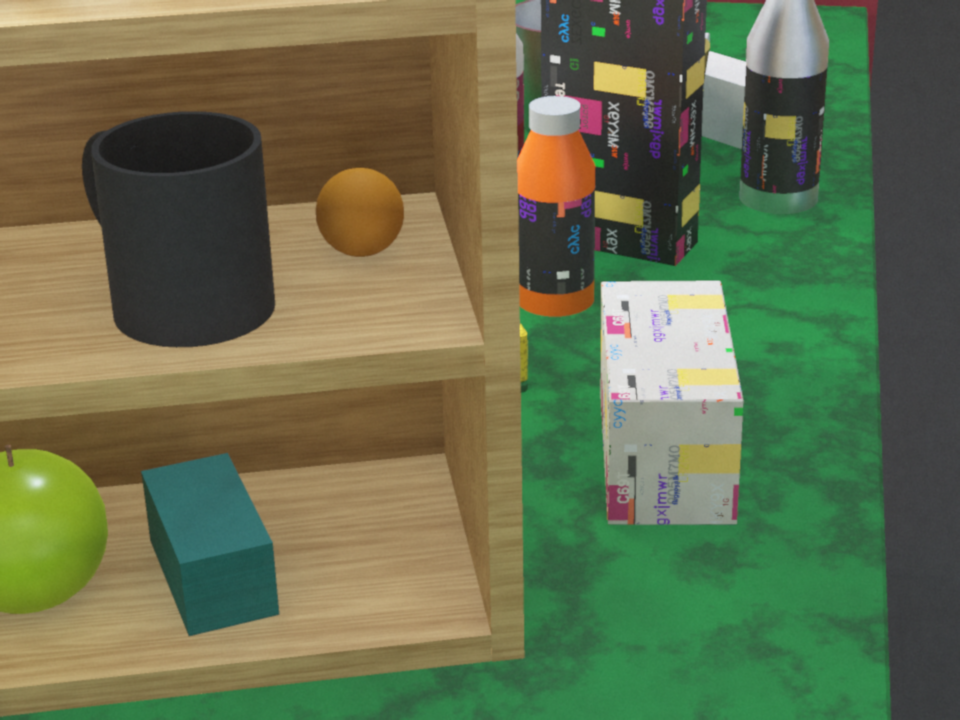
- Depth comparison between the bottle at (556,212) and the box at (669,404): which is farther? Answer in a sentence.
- Of the pair the bottle at (556,212) and the box at (669,404), the one farther out is the bottle.
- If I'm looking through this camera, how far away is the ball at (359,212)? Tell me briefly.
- The ball at (359,212) is at a depth of 32.2 inches.
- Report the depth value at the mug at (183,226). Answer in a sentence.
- The distance between the camera and the mug at (183,226) comes out to 29.4 inches.
